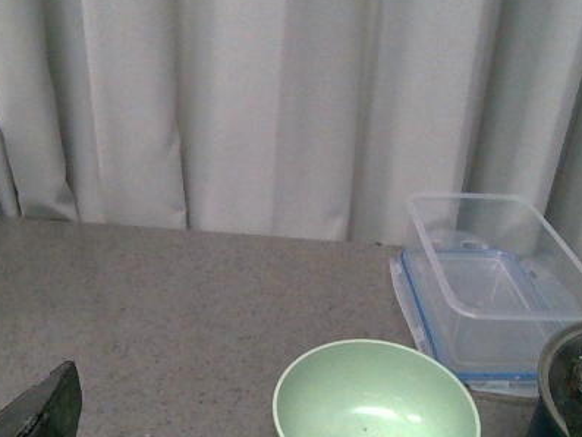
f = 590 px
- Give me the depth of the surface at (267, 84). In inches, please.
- approx. 23.7 in
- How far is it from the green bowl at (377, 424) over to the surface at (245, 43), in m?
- approx. 0.376 m
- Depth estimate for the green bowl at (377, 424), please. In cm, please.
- approx. 43.2 cm
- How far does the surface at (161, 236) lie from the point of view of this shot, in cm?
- approx. 69.0 cm
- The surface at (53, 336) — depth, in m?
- approx. 0.522 m
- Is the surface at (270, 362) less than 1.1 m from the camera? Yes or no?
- yes
